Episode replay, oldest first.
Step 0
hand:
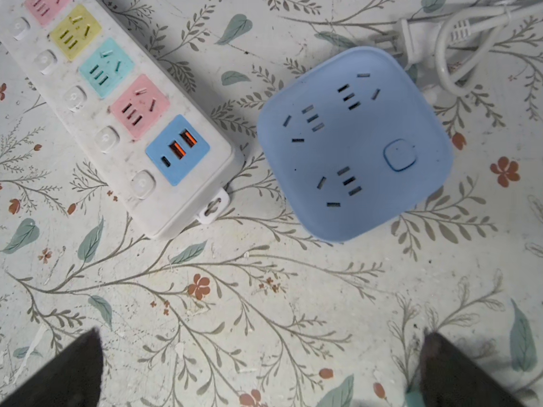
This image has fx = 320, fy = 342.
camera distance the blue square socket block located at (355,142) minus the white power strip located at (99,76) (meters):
-0.031
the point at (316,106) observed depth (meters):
0.193
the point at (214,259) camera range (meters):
0.224
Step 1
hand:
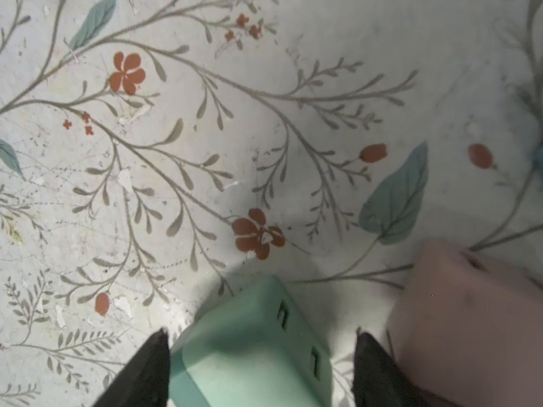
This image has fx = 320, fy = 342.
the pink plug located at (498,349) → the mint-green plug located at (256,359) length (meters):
0.064
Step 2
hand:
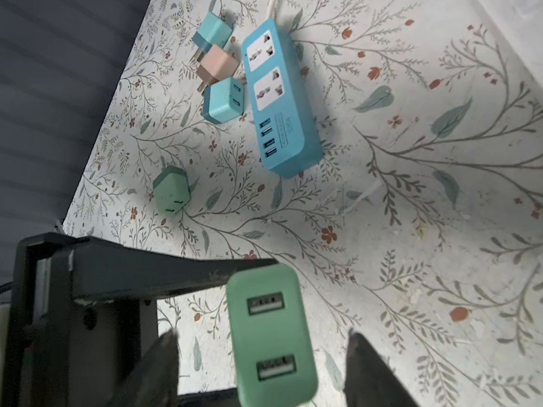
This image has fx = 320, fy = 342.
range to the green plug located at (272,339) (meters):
0.108
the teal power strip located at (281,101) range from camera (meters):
0.294
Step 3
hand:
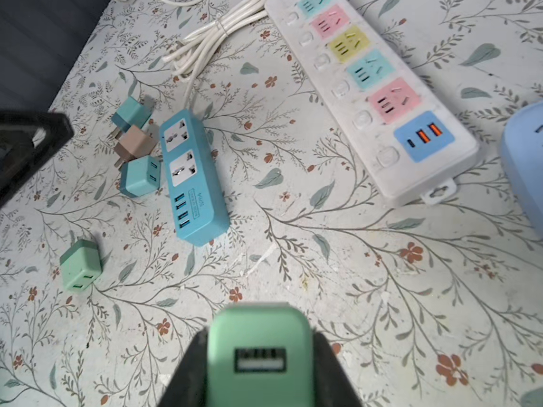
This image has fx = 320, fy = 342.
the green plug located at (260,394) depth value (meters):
0.079
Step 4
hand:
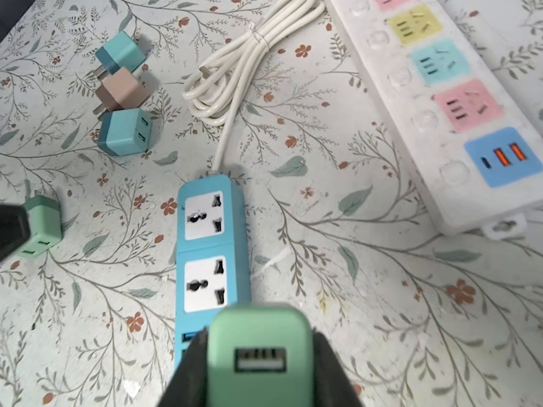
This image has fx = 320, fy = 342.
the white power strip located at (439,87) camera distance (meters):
0.238
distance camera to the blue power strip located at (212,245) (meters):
0.249
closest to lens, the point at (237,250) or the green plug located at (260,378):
green plug located at (260,378)
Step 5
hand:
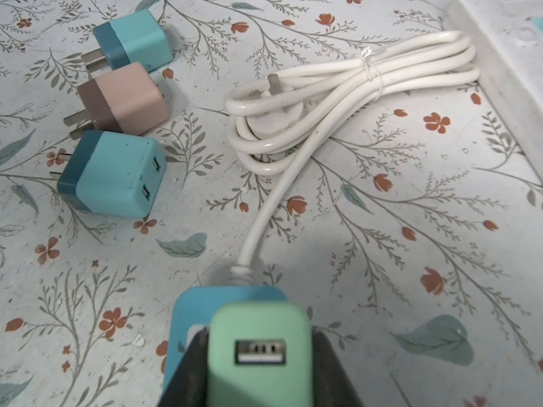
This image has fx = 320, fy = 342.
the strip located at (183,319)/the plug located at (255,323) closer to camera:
plug
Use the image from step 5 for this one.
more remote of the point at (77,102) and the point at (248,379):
point at (77,102)
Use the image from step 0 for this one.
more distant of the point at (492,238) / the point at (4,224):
point at (4,224)
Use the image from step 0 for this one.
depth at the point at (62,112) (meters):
0.220
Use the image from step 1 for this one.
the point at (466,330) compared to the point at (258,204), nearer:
point at (466,330)
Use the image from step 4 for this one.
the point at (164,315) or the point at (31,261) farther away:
point at (31,261)
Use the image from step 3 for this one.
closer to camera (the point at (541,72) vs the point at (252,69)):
point at (541,72)
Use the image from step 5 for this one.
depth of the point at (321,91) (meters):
0.188
